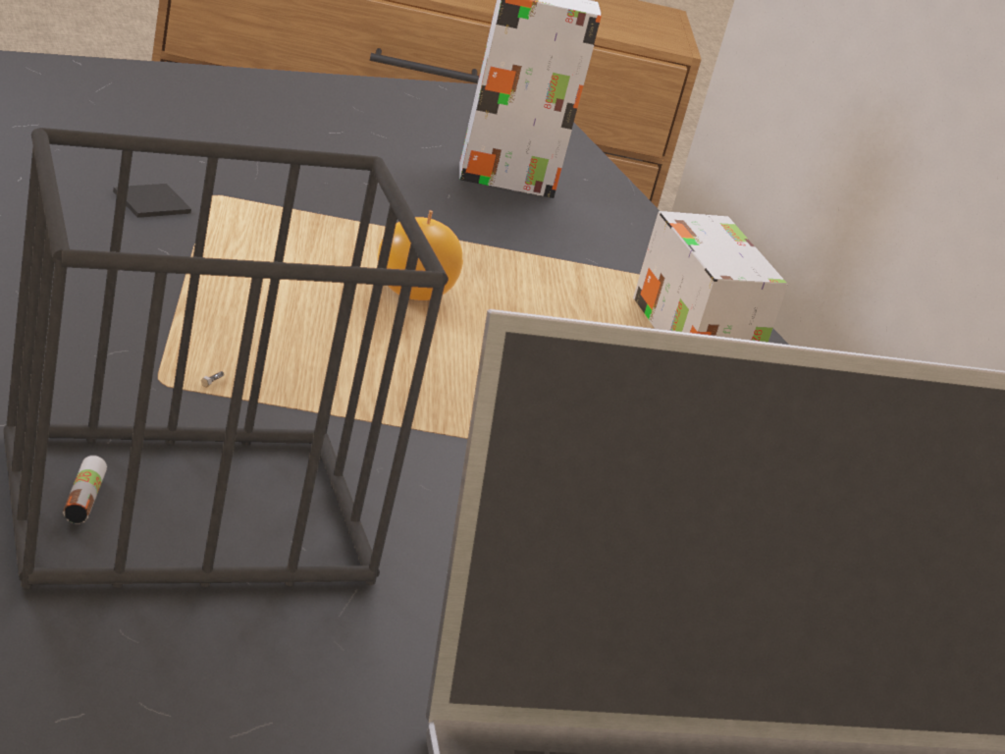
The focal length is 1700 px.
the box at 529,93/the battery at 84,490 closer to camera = the battery
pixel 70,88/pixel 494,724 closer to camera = pixel 494,724
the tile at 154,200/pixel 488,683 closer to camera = pixel 488,683
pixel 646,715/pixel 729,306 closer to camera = pixel 646,715
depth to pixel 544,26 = 4.7 feet
